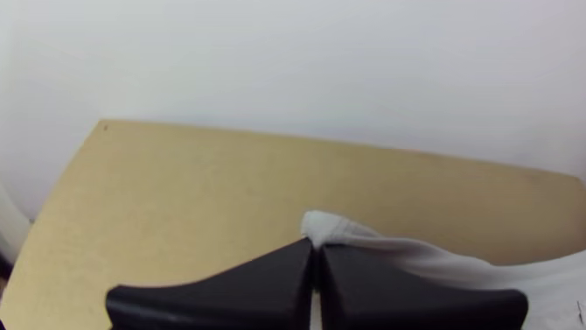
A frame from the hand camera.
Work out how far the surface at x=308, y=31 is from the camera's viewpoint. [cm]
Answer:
Approximately 40.1cm.
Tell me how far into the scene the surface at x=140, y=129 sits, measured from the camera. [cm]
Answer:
Approximately 44.6cm.
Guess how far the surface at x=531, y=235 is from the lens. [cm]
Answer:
Approximately 39.7cm.
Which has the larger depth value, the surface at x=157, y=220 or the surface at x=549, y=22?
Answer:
The surface at x=549, y=22.
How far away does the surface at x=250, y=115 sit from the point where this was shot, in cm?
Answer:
Approximately 48.3cm.
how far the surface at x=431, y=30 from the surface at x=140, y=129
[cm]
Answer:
Approximately 49.0cm.
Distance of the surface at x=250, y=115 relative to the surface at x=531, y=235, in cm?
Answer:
Approximately 53.1cm.
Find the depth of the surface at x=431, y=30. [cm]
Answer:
Approximately 40.4cm.
